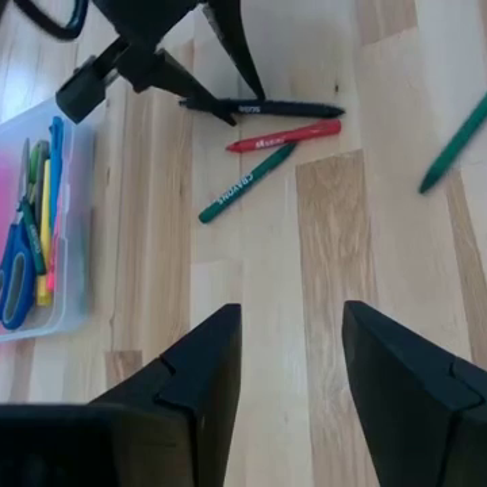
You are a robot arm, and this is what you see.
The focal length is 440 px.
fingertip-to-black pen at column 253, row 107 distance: 24.7 cm
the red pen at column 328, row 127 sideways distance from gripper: right 3.8 cm
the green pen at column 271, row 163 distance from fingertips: 21.1 cm
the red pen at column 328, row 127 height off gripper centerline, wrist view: up 3.1 cm
